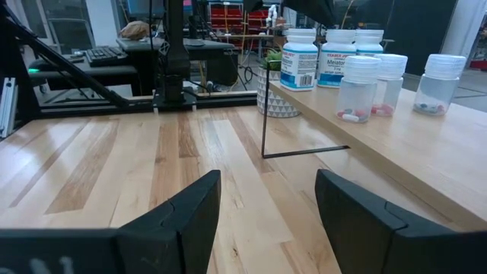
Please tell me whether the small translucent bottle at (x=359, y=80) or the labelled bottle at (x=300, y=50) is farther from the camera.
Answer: The labelled bottle
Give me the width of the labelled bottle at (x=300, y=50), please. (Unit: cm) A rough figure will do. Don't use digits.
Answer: Five centimetres
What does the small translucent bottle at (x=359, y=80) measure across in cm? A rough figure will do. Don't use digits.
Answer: Three centimetres
